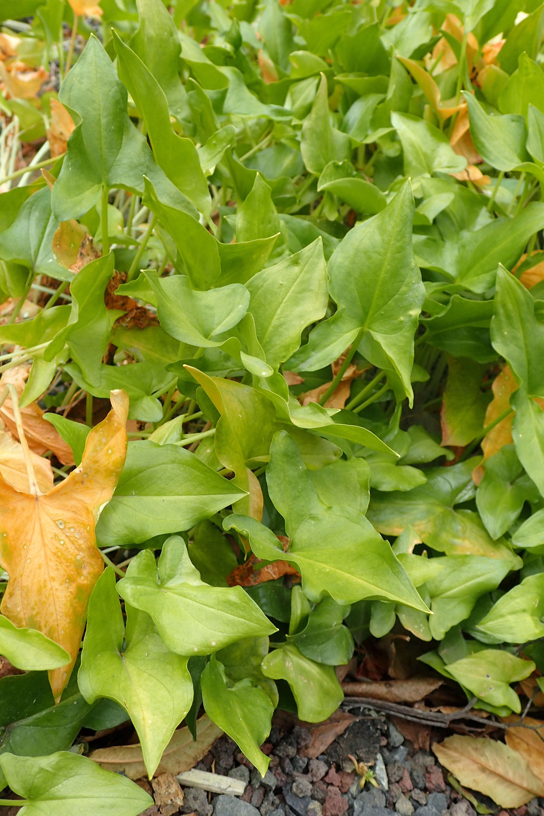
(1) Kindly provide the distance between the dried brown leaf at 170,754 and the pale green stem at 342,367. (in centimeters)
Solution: 23.9
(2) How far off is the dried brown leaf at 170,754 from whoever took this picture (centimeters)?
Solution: 47.0
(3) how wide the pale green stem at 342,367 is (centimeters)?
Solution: 0.4
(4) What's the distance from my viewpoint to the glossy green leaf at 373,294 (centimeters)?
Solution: 46.8
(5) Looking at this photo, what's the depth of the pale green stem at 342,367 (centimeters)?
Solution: 49.9
